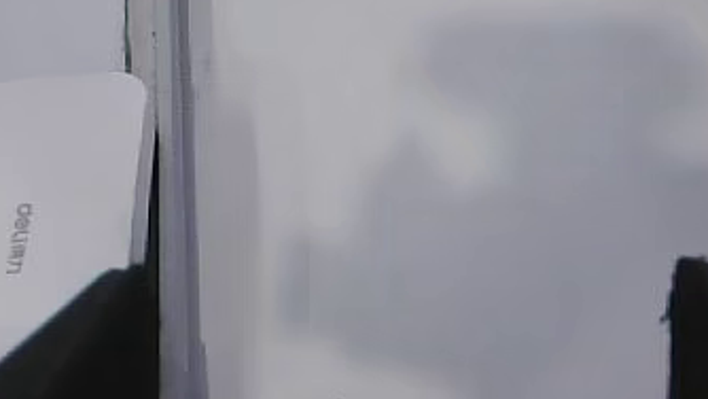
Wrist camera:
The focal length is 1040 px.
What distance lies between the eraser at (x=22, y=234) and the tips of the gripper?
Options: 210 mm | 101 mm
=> 210 mm
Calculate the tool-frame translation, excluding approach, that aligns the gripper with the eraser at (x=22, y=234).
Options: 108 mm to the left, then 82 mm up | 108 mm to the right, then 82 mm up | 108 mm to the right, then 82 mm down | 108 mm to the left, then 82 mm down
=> 108 mm to the left, then 82 mm down
